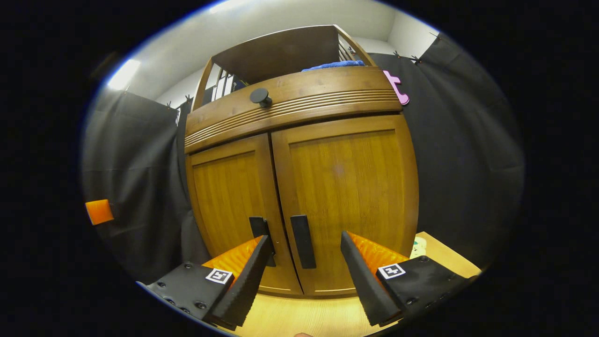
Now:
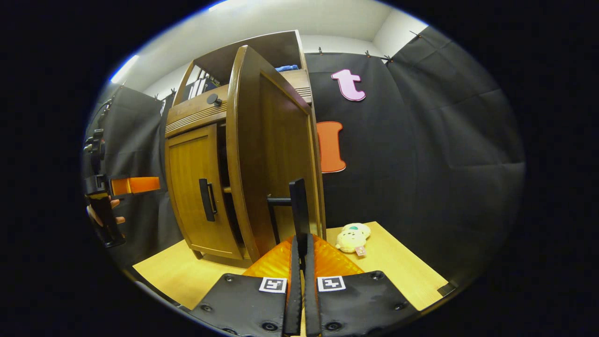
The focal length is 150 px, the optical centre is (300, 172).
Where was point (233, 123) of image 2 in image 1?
moved
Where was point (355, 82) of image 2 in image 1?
[397, 84]
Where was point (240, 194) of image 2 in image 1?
moved
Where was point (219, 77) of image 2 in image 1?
[245, 77]
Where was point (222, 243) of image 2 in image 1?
[279, 281]
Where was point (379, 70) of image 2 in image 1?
[414, 72]
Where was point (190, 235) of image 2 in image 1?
hidden
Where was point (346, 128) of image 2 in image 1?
hidden
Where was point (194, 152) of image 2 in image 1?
[234, 175]
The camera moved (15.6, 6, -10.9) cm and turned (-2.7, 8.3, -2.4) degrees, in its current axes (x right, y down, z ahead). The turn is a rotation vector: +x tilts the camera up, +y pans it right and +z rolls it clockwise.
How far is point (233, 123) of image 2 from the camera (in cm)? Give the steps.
In image 1: it moved, so can't triangulate
Estimated depth: about 11.4 cm
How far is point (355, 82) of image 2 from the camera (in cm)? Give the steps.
In image 1: (397, 84)
Lens distortion: too large to triangulate
Estimated depth: about 80.2 cm
